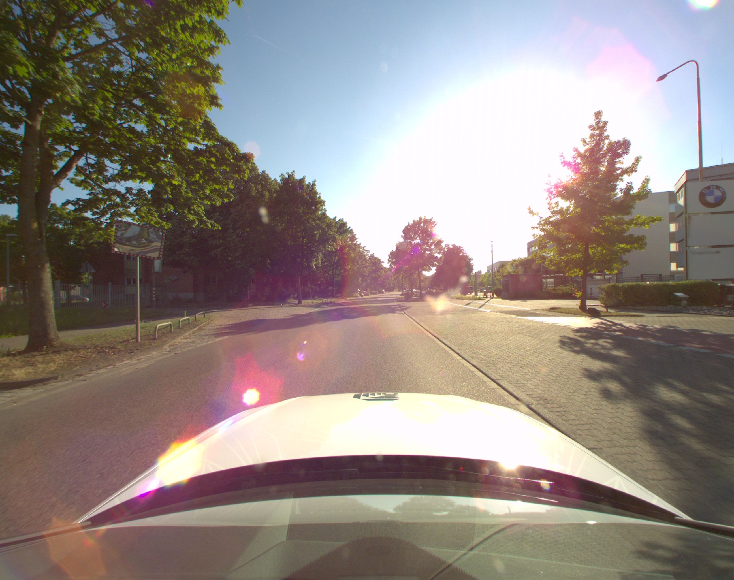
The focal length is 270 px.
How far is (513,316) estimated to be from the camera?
1339cm

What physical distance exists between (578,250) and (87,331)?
866 inches

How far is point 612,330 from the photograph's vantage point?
8.46 m

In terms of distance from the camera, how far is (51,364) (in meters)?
5.66

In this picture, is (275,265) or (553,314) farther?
(275,265)

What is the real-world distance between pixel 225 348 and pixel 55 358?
3.38 meters

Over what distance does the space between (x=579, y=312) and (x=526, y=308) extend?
3712mm

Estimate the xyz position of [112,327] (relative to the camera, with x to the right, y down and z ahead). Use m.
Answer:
(-11.17, 1.64, 11.80)

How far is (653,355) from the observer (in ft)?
18.3

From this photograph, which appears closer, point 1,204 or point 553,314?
point 1,204

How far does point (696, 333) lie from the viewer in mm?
7384

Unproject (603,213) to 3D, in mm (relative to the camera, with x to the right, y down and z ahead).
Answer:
(10314, -3303, 12220)

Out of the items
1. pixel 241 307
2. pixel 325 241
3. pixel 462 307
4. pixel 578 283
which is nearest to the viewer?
pixel 462 307

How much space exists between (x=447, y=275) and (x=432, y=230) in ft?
79.7

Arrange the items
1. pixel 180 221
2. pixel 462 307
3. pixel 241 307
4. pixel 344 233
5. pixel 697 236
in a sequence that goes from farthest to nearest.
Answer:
pixel 344 233 > pixel 241 307 > pixel 462 307 > pixel 697 236 > pixel 180 221

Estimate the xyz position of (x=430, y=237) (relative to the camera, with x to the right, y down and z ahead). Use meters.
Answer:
(7.12, -6.19, 33.74)

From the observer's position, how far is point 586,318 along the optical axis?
37.8 ft

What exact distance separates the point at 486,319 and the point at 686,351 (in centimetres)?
699

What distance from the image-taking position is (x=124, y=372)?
5671mm

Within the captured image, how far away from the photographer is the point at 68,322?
39.6 feet

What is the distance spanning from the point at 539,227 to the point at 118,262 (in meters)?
52.7

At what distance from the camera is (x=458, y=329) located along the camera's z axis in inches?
401
